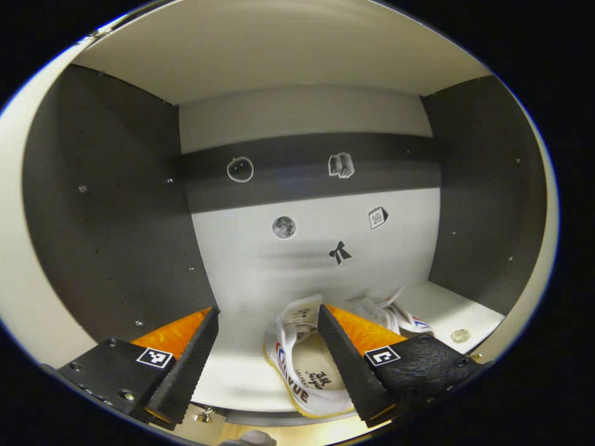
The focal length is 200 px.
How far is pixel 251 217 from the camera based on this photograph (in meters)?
0.30

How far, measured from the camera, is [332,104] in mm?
273

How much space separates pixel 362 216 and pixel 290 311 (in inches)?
8.24

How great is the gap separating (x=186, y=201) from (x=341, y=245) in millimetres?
272

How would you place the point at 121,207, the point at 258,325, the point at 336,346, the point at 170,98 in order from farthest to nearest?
the point at 258,325 > the point at 170,98 > the point at 121,207 > the point at 336,346

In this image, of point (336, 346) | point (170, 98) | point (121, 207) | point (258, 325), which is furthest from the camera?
point (258, 325)

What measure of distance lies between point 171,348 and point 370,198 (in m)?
0.34

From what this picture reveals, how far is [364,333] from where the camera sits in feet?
0.33

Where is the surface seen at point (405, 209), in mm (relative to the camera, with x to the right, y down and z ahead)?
(205, -29, 332)

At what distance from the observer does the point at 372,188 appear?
314 millimetres

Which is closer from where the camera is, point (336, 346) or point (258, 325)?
point (336, 346)

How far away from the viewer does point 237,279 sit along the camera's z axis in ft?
1.07

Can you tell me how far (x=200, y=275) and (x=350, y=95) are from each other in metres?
0.45

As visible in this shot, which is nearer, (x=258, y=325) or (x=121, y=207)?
(x=121, y=207)

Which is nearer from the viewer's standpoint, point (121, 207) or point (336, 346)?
point (336, 346)

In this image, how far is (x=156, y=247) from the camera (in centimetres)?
19.1

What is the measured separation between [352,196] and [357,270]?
15.4cm

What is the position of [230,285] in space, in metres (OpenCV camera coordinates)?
(-0.119, 0.131, 0.327)

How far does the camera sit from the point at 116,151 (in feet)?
0.40

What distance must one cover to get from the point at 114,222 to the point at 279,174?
23.2 centimetres

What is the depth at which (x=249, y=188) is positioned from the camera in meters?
0.29

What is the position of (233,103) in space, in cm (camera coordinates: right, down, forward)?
(-9.6, -22.0, 25.2)

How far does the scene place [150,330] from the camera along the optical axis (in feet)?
0.45
